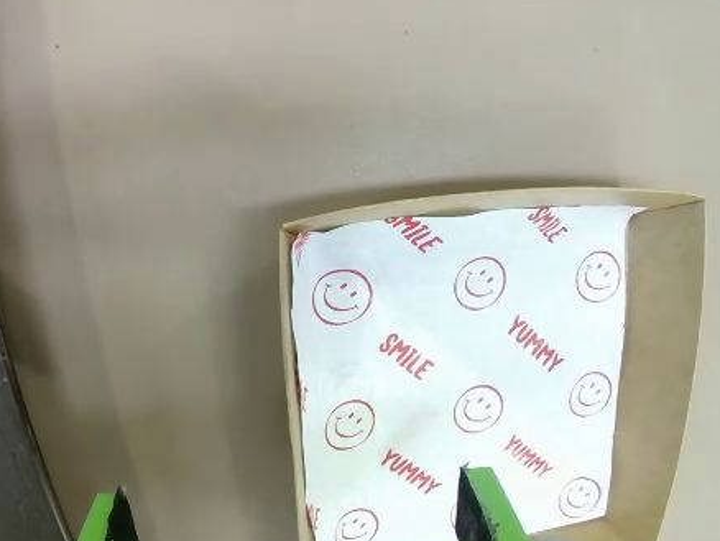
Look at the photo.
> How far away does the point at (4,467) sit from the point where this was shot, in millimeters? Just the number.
171
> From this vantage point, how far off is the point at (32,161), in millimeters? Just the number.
158
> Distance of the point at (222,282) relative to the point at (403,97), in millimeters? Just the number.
78
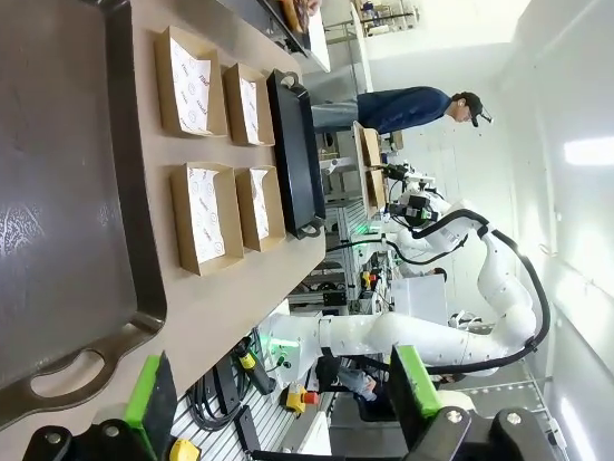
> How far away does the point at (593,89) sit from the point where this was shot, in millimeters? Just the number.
2271
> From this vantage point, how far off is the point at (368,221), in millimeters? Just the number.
3077
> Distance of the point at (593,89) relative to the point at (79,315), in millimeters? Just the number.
3193
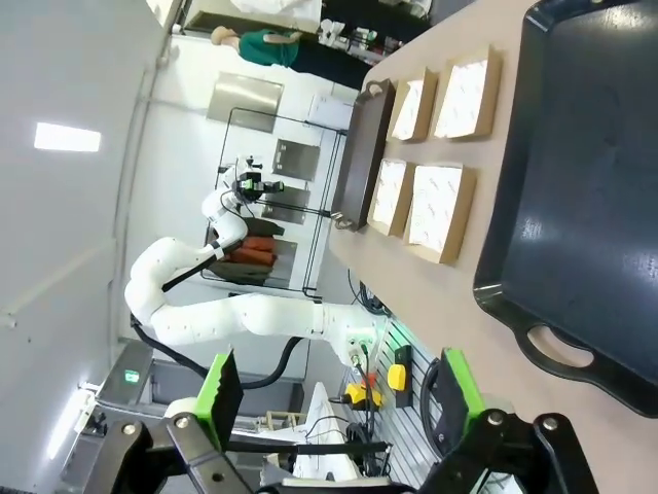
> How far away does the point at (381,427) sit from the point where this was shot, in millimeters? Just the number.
910
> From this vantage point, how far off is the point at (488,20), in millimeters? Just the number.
478
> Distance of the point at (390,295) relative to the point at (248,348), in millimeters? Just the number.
3972
